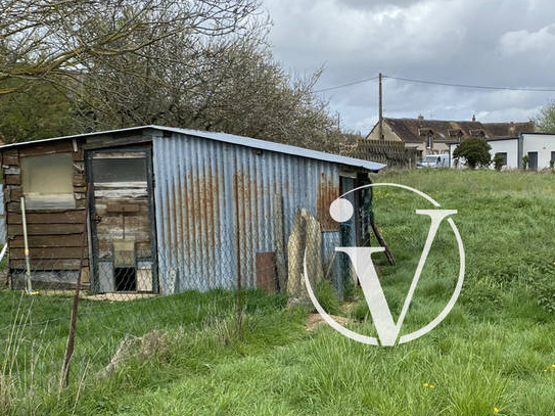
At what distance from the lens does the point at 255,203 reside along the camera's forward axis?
393 inches

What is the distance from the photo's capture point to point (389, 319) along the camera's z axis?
6.83 meters

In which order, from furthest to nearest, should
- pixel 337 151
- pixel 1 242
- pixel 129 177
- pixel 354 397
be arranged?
pixel 337 151 → pixel 1 242 → pixel 129 177 → pixel 354 397

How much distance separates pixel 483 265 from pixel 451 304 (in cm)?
219

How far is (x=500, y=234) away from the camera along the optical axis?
12.2 m

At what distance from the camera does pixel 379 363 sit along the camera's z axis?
515 centimetres

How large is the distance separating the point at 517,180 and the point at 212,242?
1763 cm

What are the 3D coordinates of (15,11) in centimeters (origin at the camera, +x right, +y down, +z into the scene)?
(-346, -262, 875)

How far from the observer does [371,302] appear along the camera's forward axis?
8042 millimetres

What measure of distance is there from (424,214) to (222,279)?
7896mm

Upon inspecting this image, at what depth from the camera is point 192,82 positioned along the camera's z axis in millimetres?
16535

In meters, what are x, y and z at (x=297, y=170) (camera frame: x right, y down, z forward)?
(0.39, -0.64, 9.88)

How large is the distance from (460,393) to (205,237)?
22.0ft

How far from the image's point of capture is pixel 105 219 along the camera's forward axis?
36.0 ft

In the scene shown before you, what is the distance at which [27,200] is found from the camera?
11819mm

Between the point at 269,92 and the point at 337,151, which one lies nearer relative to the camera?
the point at 269,92

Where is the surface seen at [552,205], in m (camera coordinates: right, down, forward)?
(8.36, -0.11, 15.90)

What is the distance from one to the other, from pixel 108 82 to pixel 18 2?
261 centimetres

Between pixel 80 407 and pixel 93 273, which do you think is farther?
pixel 93 273

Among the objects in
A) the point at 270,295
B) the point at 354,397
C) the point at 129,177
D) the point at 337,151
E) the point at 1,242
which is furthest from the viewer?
the point at 337,151

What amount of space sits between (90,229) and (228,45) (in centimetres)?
822

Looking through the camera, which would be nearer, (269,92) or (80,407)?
(80,407)

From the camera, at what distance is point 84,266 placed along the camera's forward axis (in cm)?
1124
